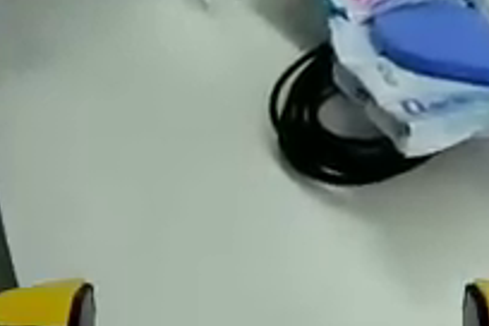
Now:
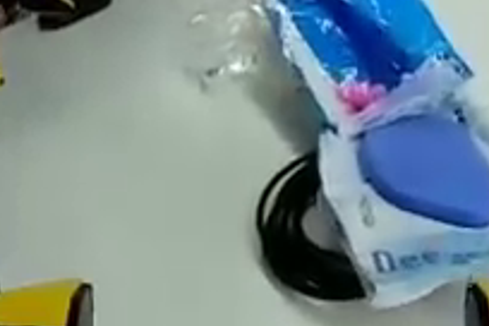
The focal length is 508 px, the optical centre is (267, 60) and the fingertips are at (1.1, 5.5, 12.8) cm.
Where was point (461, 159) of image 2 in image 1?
[476, 32]
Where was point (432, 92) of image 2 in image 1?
out of view
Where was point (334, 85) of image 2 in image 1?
out of view
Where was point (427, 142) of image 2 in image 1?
[439, 22]
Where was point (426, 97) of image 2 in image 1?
out of view
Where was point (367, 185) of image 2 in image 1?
[383, 57]
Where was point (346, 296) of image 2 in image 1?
[371, 178]
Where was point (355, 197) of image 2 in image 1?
[373, 65]
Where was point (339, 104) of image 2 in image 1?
out of view
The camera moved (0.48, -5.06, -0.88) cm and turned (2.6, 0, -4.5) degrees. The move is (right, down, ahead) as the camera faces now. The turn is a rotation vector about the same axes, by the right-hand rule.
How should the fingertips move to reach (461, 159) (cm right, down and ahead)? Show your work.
Same point in image 1: (476, 32)
Lens distortion: too large to triangulate
Depth ~ 26.5 cm
Right of the camera ~ 10.8 cm
Down from the camera ~ 5.5 cm
From the fingertips = (right, down, depth) - fingertips = (10.8, 5.5, 26.5) - (1.1, 5.5, 12.8) = (9.7, 0.0, 13.7) cm
Would the fingertips close on that exact spot? no
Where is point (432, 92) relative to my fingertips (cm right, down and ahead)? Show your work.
Same point in image 1: out of view, so can't triangulate
Depth ~ 30.1 cm
Right of the camera ~ 10.1 cm
Down from the camera ~ 1.9 cm
From the fingertips = (right, down, depth) - fingertips = (10.1, 1.9, 30.1) - (1.1, 5.5, 12.8) = (9.0, -3.6, 17.3) cm
Would the fingertips close on that exact spot? no
